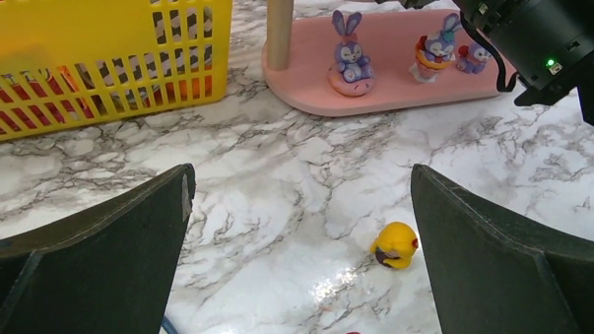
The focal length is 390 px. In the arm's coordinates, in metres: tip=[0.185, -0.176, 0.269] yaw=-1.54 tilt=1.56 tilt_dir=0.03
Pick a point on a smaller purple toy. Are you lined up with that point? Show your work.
Smaller purple toy: at (474, 55)
Where the gripper would land if it went straight down: (276, 325)
Gap right in the picture ≈ 0.240 m
Gap up in the picture ≈ 0.321 m
Picture right, in the arm's axes = (cos(yaw), sin(yaw)) = (cos(-1.54), sin(-1.54)) = (0.031, -1.000)
Picture up, in the arm's axes = (-sin(yaw), cos(yaw)) = (1.000, 0.031)
Move = gap right × picture right + gap up × picture up = 0.240 × (0.031, -1.000) + 0.321 × (1.000, 0.031) = (0.328, -0.230) m
New position = tip + move = (0.185, -0.176) + (0.328, -0.230) = (0.513, -0.406) m
Length of the move = √(0.328² + (-0.230)²) = 0.401 m
Lined up (within 0.02 m)? 0.401 ≥ 0.02, so no
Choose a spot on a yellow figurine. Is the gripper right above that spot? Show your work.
Yellow figurine: at (397, 243)
Where the gripper would land if it went straight down: (276, 325)
Gap right in the picture ≈ 0.104 m
Gap up in the picture ≈ 0.060 m
Picture right, in the arm's axes = (cos(yaw), sin(yaw)) = (cos(-1.54), sin(-1.54)) = (0.031, -1.000)
Picture up, in the arm's axes = (-sin(yaw), cos(yaw)) = (1.000, 0.031)
Move = gap right × picture right + gap up × picture up = 0.104 × (0.031, -1.000) + 0.060 × (1.000, 0.031) = (0.063, -0.102) m
New position = tip + move = (0.185, -0.176) + (0.063, -0.102) = (0.248, -0.278) m
Length of the move = √(0.063² + (-0.102)²) = 0.120 m
Lined up (within 0.02 m)? 0.120 ≥ 0.02, so no
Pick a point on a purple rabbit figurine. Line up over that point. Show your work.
Purple rabbit figurine: at (351, 63)
Where the gripper would land if it went straight down: (276, 325)
Gap right in the picture ≈ 0.070 m
Gap up in the picture ≈ 0.284 m
Picture right, in the arm's axes = (cos(yaw), sin(yaw)) = (cos(-1.54), sin(-1.54)) = (0.031, -1.000)
Picture up, in the arm's axes = (-sin(yaw), cos(yaw)) = (1.000, 0.031)
Move = gap right × picture right + gap up × picture up = 0.070 × (0.031, -1.000) + 0.284 × (1.000, 0.031) = (0.286, -0.061) m
New position = tip + move = (0.185, -0.176) + (0.286, -0.061) = (0.471, -0.237) m
Length of the move = √(0.286² + (-0.061)²) = 0.292 m
Lined up already (within 0.02 m)? 0.292 ≥ 0.02, so no
